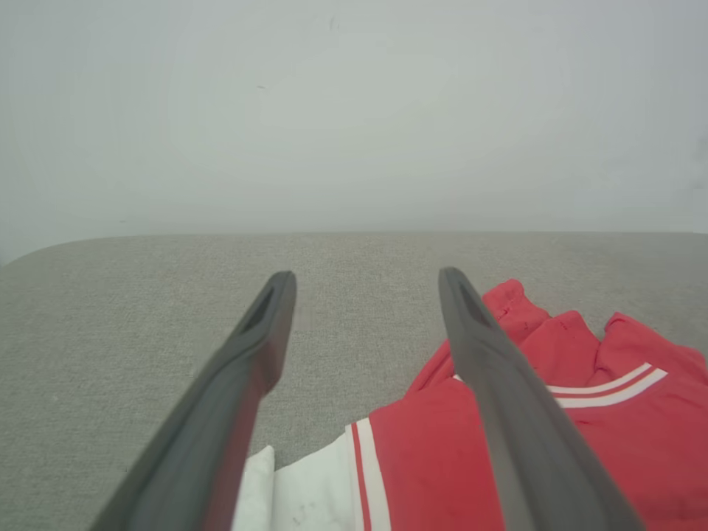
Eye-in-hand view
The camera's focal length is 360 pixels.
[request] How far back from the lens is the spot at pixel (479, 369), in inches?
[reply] about 2.9 in
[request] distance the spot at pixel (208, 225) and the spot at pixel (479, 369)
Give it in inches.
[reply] about 26.5 in
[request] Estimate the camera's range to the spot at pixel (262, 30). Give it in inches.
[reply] about 19.9 in
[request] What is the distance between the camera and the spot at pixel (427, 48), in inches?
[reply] about 20.5 in
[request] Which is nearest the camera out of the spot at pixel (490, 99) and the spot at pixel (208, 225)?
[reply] the spot at pixel (490, 99)
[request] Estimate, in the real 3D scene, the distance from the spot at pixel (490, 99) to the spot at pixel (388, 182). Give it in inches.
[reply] about 8.5 in
